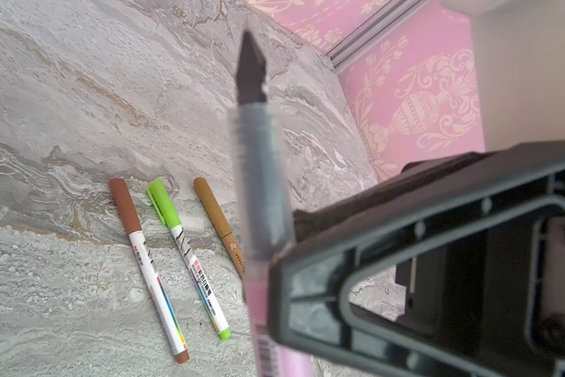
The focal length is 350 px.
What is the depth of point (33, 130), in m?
0.246
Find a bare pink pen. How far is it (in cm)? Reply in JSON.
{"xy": [291, 376], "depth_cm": 6.8}
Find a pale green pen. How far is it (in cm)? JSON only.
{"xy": [156, 191], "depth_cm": 29.6}
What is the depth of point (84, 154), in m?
0.269
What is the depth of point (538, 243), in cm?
8.2
